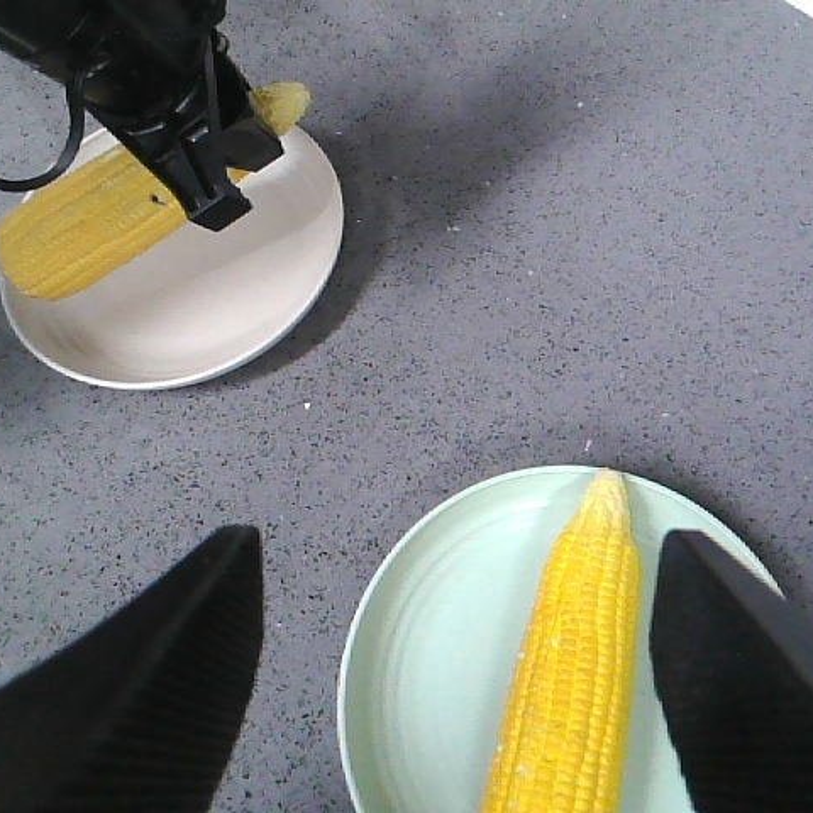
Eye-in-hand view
[request] Looking at the gripper, is the green plate seen at (415, 661) off to its left or its right?
[reply] left
[request] For the gripper to line up with the green plate seen at (415, 661), what vertical move in the tool frame is needed?
[reply] down 17.5 cm
[request] What's the camera depth reading for the green plate seen at (415, 661)?
[reply] around 36.7 cm
